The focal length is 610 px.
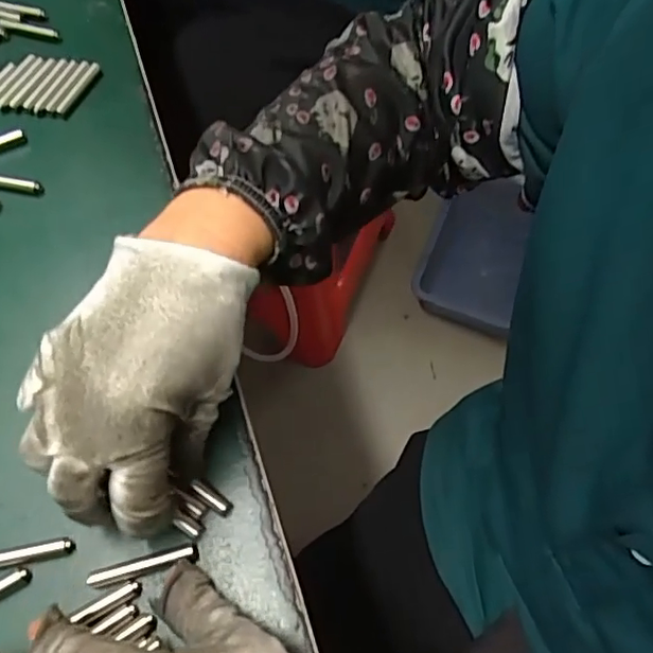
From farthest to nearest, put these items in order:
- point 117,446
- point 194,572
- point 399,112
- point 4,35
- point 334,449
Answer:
1. point 334,449
2. point 4,35
3. point 399,112
4. point 194,572
5. point 117,446

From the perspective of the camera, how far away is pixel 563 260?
0.270 meters

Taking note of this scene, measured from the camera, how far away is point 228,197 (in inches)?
10.36

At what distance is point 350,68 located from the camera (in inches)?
11.69

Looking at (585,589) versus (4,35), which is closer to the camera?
(585,589)

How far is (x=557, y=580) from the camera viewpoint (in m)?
0.292

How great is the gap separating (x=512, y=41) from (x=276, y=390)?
2.894 ft

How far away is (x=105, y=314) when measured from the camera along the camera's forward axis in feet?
0.809

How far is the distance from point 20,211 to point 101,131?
7.5cm

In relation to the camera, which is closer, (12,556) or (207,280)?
(207,280)

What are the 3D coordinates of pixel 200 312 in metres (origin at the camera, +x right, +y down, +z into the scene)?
(-0.050, -0.006, 0.241)

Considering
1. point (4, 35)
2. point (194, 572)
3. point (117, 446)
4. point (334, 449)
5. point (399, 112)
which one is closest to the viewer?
point (117, 446)

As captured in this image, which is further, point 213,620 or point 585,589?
point 585,589

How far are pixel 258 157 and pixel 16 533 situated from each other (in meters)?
0.207

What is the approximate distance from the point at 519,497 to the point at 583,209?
14.9 centimetres

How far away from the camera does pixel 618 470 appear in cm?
24.6

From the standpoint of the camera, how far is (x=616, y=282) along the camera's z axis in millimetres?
247

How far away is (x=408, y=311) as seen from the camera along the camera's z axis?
3.914ft

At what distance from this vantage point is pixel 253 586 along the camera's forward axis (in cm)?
26.9

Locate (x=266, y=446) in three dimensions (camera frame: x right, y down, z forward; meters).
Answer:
(-0.103, 0.206, 1.043)

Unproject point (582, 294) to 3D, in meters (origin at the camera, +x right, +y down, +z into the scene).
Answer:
(0.107, -0.014, 0.263)

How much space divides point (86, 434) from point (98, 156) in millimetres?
222

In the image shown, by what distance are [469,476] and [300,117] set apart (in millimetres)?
267
